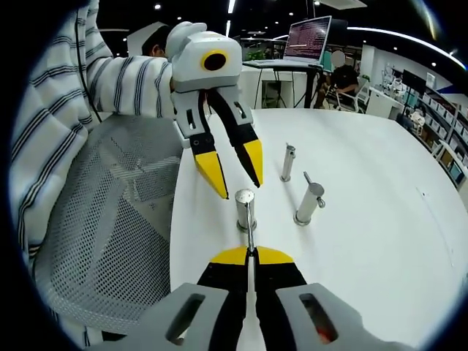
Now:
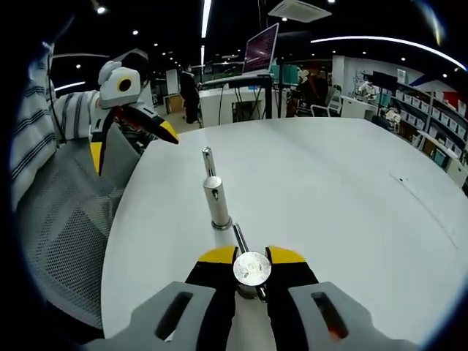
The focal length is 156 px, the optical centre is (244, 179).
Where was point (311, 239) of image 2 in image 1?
[364, 236]
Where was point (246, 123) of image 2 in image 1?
[293, 111]
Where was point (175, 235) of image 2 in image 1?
[260, 230]
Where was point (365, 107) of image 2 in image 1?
[392, 103]
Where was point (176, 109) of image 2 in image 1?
hidden
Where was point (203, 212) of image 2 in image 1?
[282, 207]
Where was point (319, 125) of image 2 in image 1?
[359, 123]
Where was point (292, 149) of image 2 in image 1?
[342, 148]
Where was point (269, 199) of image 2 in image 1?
[334, 198]
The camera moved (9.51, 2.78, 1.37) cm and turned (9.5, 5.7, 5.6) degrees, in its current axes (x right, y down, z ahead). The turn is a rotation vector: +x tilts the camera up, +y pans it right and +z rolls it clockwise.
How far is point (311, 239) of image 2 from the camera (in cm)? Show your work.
In image 1: (364, 236)
Lens distortion: too large to triangulate
Estimated depth ≈ 15.8 cm
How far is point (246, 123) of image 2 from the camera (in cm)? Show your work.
In image 1: (293, 111)
Lens distortion: too large to triangulate
Estimated depth ≈ 52.4 cm
